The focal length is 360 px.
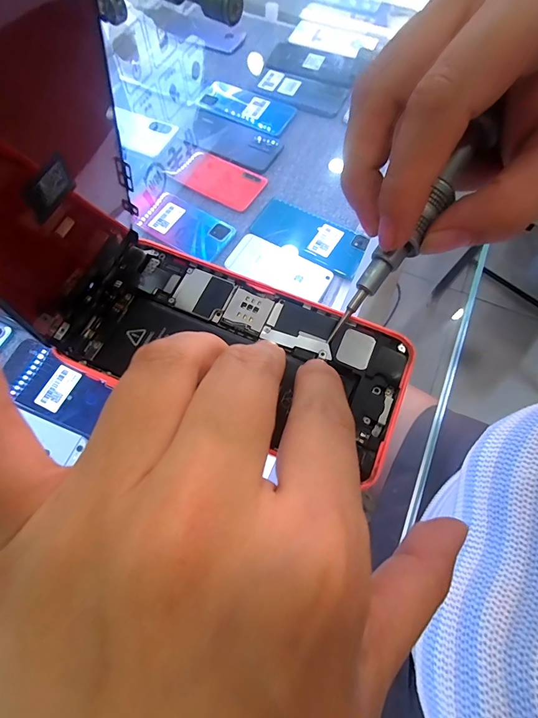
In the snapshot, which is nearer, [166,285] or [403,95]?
[403,95]

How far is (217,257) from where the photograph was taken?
489mm

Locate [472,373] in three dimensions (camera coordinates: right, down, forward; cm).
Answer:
(64.0, 4.6, 114.1)

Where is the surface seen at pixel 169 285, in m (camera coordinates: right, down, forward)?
(-0.040, -0.030, 0.145)

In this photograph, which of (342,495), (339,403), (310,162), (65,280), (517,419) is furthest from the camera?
(310,162)

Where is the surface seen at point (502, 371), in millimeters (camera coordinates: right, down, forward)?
(726, 38, 1129)

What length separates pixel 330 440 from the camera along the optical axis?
0.080m

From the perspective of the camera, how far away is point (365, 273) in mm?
132

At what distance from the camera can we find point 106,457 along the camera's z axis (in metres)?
0.068

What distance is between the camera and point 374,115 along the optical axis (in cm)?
11.3

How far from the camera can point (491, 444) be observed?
21.6 cm

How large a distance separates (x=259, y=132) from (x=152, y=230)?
24.3cm

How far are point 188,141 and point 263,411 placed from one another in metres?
0.617

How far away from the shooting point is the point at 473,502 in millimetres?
208

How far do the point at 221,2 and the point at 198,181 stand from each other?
33.8cm

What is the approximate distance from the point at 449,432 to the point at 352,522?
53.3cm

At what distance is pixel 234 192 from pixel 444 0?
1.503ft

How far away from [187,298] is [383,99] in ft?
0.305

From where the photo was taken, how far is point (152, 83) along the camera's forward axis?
61.7 centimetres

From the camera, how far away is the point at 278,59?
0.643 metres

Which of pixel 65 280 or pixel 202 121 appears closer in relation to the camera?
pixel 65 280

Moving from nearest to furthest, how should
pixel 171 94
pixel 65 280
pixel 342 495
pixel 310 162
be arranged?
pixel 342 495
pixel 65 280
pixel 310 162
pixel 171 94

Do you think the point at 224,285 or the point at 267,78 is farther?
the point at 267,78
